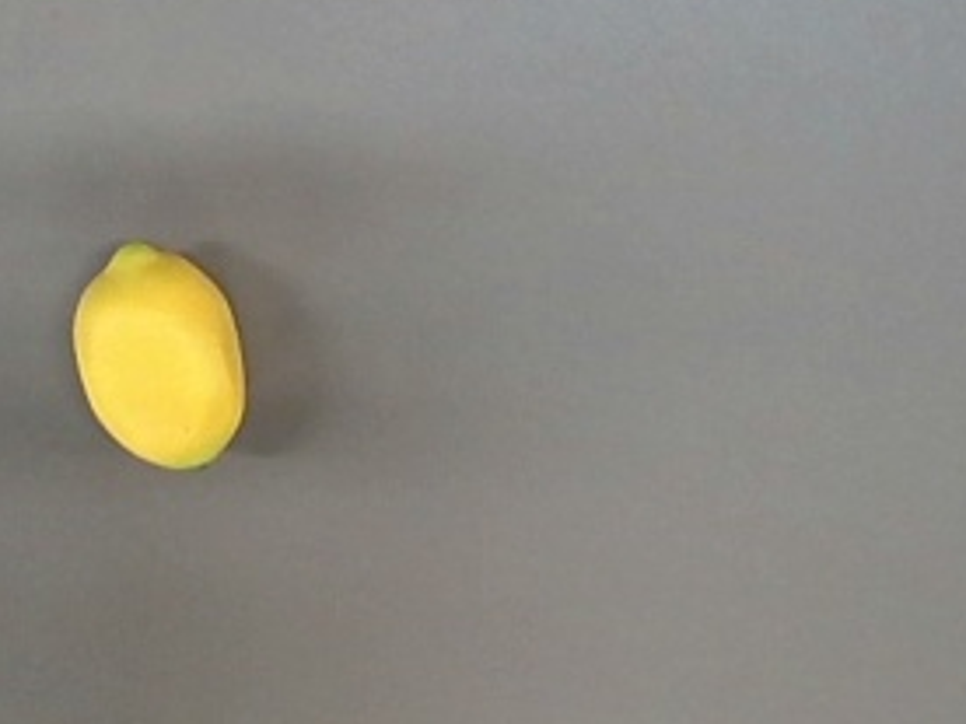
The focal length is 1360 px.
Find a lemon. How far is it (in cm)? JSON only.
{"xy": [159, 337], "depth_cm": 51.2}
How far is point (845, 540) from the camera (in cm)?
57.9
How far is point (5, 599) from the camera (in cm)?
59.7
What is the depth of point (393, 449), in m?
0.57
